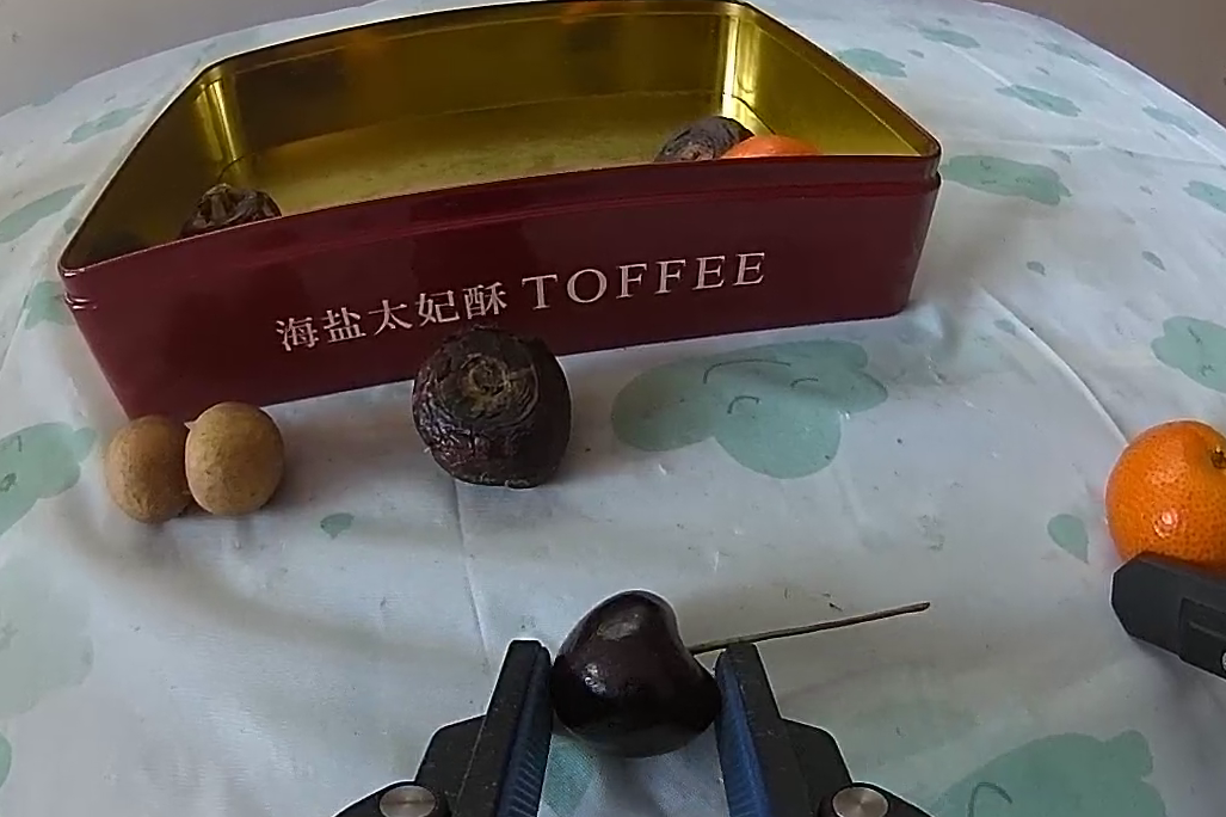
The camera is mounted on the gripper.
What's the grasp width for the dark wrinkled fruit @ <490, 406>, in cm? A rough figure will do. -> ~3 centimetres
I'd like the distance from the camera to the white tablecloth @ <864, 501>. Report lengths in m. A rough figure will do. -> ~0.16 metres
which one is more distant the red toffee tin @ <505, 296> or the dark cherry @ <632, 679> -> The red toffee tin
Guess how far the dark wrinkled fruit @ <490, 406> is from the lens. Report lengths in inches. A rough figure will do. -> ~6 inches
